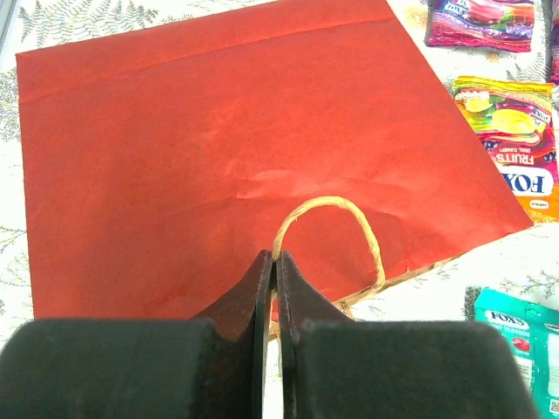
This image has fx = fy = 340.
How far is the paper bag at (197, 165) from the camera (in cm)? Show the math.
Real size ≈ 30.9 cm
Edges: (27, 196), (463, 118)
Size in pixels = sqrt((463 - 27)^2 + (196 - 118)^2) = 443 px
Distance = focal length * real size / size in pixels = 340 * 30.9 / 443 = 23.7 cm
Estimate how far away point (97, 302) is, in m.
0.189
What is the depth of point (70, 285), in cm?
19.2
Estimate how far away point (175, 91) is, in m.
0.252
